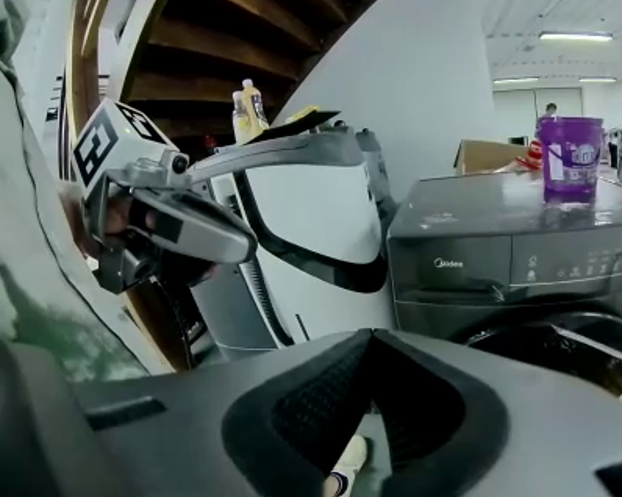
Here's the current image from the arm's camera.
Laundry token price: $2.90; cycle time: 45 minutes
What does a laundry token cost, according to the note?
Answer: A laundry token costs $2.90.
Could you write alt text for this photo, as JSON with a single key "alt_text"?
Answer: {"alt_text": "Gripper-camera view of a grey washing machine topped with a purple bucket, near a white machine and a wooden staircase"}
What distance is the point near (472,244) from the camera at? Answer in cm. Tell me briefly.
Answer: Approximately 32 centimeters.
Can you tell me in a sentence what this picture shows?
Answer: A wide-angle view over a gripper's dark jaws shows a grey Midea washing machine with a purple bucket on top, next to a white machine and a wooden staircase.
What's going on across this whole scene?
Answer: The camera looks out over a gripper's jaws in a bright room with white walls and ceiling lights. A dark grey front-loading washer stands on the right with a purple bucket and a cardboard box on it, while a white and grey machine stands near the wooden stairs. On the left, a hand holds another device with a black-and-white marker cube attached, and a shoe shows at the bottom.
